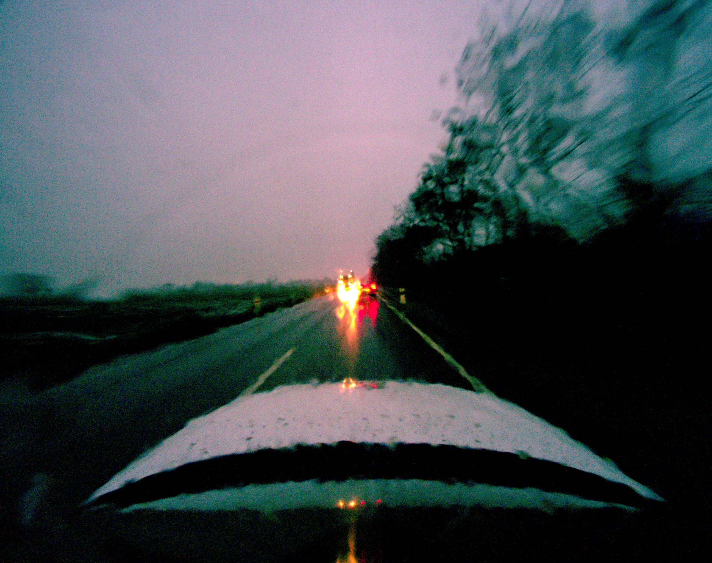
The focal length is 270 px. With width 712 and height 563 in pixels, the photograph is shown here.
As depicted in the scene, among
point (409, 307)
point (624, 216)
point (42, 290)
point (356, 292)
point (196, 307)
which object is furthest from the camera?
point (196, 307)

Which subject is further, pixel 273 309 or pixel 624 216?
pixel 273 309

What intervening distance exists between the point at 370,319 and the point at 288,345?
16659 millimetres

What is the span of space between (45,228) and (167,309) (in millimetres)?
36677

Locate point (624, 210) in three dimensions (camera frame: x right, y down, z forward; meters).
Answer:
(10.64, -2.77, 10.77)

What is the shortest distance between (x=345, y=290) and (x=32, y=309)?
49.7 meters

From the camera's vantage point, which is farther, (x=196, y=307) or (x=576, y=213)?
(x=196, y=307)

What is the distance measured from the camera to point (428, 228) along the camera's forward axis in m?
22.4

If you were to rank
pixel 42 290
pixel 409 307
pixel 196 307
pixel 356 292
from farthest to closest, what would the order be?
pixel 196 307 > pixel 356 292 > pixel 409 307 > pixel 42 290

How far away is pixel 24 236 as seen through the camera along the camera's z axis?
7.24m

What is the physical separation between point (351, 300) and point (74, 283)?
1689 cm

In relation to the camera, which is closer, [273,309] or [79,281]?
[79,281]

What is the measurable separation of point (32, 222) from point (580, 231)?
60.0ft

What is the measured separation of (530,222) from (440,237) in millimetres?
10692

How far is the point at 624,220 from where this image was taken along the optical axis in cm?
1080

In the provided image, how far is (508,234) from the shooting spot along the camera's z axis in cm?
1277

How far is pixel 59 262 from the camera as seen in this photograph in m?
7.76

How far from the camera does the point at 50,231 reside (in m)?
7.48

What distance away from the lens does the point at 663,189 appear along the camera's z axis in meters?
8.92

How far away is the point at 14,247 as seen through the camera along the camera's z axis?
280 inches

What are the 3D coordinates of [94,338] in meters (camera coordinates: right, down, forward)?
(-15.97, 3.47, 15.96)

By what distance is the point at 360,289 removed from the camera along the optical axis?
2284 cm

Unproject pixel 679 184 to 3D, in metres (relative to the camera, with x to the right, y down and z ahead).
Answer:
(11.82, -3.51, 9.90)
